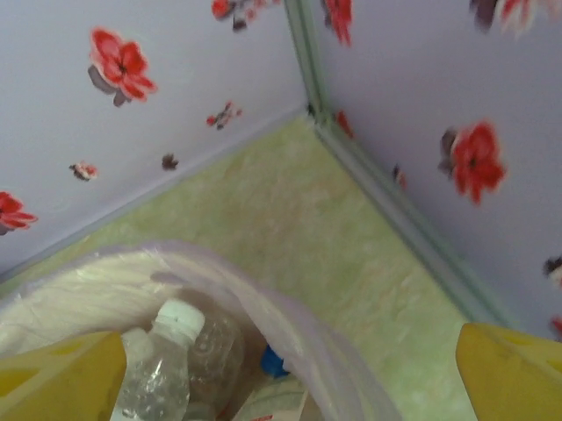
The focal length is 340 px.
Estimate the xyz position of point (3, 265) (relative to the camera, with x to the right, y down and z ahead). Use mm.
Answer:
(-545, 106, 659)

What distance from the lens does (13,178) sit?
0.551m

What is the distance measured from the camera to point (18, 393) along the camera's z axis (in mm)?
63

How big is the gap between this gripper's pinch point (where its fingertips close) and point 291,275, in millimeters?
414

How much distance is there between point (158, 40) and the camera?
0.498 metres

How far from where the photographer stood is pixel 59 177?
0.583m

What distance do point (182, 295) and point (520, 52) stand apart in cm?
30.8

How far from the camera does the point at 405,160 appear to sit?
0.508 m

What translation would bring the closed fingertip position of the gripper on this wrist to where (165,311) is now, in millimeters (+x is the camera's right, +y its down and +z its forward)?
(-83, 33, 141)

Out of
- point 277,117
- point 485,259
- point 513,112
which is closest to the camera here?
point 513,112

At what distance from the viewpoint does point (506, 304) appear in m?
0.440

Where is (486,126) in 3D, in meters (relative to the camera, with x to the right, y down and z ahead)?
(0.193, -0.080, 0.321)

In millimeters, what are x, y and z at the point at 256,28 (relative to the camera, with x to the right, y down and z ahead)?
(-43, -294, 546)

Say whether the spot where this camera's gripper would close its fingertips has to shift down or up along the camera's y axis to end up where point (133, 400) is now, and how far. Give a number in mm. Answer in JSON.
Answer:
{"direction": "down", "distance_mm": 96}

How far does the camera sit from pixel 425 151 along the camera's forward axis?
1.459 ft

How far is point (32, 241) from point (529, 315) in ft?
2.697

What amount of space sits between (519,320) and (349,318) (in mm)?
213

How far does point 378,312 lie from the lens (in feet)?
1.464

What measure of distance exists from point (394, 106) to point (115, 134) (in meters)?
0.447

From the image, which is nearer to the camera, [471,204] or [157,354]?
[157,354]

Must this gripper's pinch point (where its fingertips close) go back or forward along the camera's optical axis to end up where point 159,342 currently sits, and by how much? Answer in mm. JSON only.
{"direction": "forward", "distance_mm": 139}

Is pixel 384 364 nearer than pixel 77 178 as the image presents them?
Yes

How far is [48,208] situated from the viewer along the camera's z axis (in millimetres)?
617

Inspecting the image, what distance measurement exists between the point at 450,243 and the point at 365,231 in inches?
5.00

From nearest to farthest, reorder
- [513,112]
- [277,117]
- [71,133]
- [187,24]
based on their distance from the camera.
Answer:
[513,112], [187,24], [71,133], [277,117]

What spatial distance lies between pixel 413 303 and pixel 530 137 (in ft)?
0.801

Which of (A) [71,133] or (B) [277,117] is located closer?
(A) [71,133]
